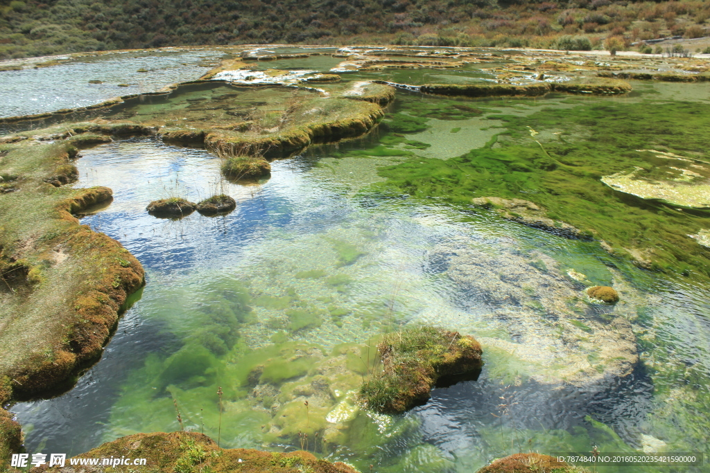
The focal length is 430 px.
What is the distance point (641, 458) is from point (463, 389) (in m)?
1.87

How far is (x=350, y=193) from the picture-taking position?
35.7 feet

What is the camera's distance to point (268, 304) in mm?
6844

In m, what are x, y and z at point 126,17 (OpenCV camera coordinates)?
(-27.54, -26.41, 51.25)

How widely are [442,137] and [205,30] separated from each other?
155 ft

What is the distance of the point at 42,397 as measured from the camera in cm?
503

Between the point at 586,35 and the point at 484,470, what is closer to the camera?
the point at 484,470

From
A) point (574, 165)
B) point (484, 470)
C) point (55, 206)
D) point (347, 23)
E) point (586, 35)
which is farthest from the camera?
point (347, 23)

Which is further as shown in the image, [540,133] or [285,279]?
[540,133]

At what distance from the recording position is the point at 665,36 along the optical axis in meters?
40.8

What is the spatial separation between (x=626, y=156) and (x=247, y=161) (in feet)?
37.4

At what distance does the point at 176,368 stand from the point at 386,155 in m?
9.69

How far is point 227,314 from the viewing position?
6582mm

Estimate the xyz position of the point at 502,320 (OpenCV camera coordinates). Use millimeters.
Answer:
(2217, 1263, 6398)

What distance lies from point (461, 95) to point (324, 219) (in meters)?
16.0

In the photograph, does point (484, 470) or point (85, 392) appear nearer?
point (484, 470)

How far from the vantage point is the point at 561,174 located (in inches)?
462

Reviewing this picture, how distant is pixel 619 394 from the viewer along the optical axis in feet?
16.8

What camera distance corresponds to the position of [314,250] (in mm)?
8320

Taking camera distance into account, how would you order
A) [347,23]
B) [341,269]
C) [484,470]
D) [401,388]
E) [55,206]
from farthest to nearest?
[347,23] → [55,206] → [341,269] → [401,388] → [484,470]

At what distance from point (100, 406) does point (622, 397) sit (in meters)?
6.15

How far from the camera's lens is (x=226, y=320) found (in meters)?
6.46

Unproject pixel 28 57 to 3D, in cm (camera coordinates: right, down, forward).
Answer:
(-2862, -1566, 3722)
